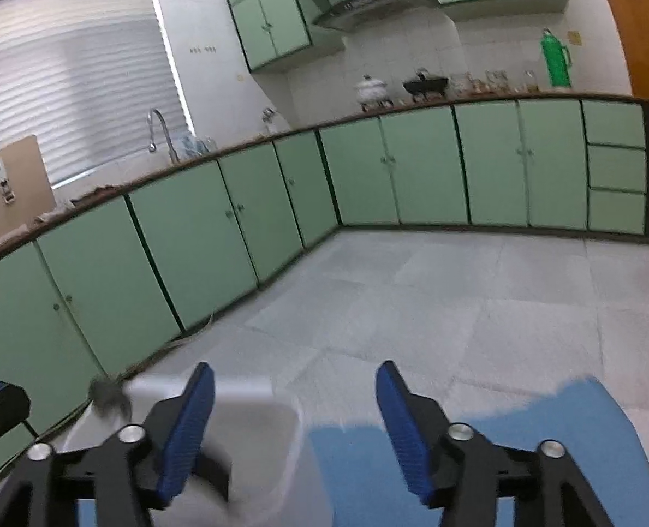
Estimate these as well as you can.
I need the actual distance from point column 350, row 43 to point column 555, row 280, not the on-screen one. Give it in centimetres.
219.2 cm
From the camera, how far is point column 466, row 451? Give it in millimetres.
68 mm
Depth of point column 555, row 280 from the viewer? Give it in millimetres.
1217 mm
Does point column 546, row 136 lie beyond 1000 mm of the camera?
Yes
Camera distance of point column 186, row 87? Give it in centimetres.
192.5 cm
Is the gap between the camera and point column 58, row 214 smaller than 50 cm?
No
